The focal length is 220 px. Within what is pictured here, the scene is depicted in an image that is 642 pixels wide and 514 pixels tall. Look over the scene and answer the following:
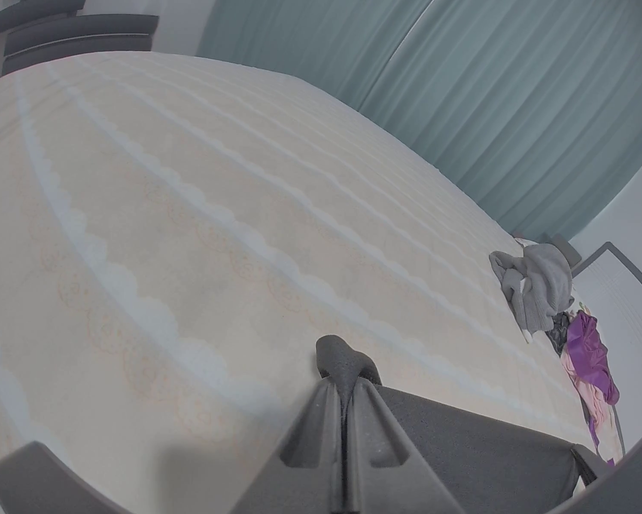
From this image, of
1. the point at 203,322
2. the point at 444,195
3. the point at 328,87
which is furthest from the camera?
the point at 328,87

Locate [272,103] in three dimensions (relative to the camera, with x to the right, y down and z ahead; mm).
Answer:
(-102, -309, 398)

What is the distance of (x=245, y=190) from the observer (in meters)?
0.18

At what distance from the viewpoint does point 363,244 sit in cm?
20.1

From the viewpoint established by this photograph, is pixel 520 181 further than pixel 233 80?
Yes

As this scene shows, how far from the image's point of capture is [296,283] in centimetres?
13.9

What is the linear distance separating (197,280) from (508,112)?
1585 millimetres

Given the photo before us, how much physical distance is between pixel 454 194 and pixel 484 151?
2.346 feet

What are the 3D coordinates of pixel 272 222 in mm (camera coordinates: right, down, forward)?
(-37, -26, 166)

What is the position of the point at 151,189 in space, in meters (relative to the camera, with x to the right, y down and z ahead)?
(-0.120, -0.048, 0.135)

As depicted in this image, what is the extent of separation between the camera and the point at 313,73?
1.23 metres

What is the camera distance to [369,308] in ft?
0.50

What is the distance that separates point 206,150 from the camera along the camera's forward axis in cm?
19.2

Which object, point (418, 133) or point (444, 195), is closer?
point (444, 195)

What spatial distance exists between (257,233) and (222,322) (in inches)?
2.72

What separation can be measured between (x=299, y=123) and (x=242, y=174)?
24.5 centimetres

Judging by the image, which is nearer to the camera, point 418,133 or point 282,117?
point 282,117

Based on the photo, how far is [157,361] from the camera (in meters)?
0.08

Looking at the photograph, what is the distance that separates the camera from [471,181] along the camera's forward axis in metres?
1.16

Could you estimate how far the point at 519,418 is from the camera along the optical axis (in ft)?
0.43

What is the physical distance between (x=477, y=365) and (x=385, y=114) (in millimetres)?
1451

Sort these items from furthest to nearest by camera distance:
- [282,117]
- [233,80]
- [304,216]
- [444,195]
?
[444,195]
[233,80]
[282,117]
[304,216]

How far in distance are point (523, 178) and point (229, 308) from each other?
1.64 metres
